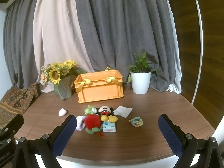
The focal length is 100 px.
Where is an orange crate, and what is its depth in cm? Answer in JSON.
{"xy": [99, 86], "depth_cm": 57.2}
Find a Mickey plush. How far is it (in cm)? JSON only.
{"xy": [105, 112], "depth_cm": 40.5}
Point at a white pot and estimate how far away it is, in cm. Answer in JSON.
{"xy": [140, 76], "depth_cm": 59.4}
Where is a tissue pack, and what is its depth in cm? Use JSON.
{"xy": [109, 127], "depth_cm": 37.0}
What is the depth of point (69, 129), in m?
0.085
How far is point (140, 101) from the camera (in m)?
0.579
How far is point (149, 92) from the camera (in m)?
0.670
